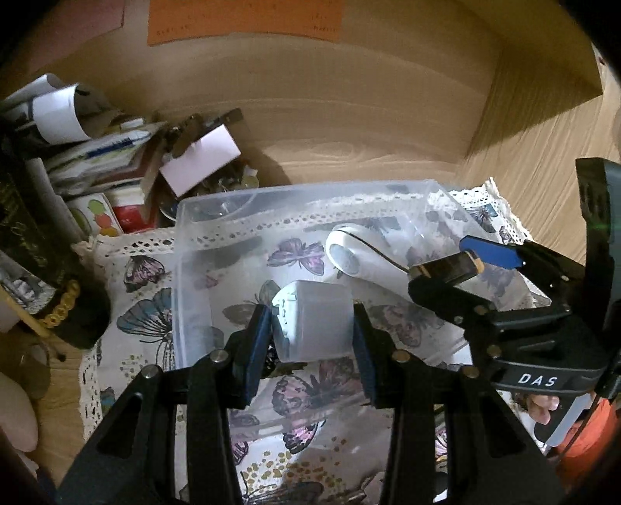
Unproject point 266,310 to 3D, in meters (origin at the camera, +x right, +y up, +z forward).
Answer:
(-0.020, -0.027, 0.106)

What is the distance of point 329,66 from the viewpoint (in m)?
0.214

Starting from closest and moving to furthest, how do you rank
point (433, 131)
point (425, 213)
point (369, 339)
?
point (369, 339) < point (425, 213) < point (433, 131)

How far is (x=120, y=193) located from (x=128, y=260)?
66mm

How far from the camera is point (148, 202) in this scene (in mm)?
171

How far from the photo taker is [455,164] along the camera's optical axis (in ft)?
1.300

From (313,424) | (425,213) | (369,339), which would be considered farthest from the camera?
(425,213)

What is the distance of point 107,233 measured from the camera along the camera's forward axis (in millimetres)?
150

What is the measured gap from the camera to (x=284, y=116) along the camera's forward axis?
248 millimetres

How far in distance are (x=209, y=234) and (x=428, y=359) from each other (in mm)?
222

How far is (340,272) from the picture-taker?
0.739 feet

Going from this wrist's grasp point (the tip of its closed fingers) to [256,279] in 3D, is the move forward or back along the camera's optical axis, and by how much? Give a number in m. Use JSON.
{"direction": "forward", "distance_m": 0.077}

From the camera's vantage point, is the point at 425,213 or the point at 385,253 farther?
the point at 425,213

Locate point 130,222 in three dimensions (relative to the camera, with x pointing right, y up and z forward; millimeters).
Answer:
(-154, 24, 160)

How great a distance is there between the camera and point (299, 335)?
9.3 centimetres

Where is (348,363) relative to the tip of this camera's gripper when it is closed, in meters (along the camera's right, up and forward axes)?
(0.029, -0.051, 0.035)

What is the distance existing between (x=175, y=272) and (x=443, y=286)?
0.149 meters

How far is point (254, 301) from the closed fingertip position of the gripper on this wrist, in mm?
78

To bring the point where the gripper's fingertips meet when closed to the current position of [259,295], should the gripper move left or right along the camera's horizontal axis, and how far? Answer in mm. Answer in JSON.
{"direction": "left", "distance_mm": 44}

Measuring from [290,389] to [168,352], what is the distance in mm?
95

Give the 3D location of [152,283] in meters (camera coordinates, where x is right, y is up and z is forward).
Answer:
(-0.139, -0.029, 0.175)

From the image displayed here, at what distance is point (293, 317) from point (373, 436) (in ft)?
0.396

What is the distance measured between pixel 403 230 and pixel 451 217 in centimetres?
7.3

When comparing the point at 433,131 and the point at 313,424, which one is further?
the point at 433,131

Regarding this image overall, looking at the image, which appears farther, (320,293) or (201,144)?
(201,144)

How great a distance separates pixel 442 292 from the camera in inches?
4.48

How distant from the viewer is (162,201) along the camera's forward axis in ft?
0.622
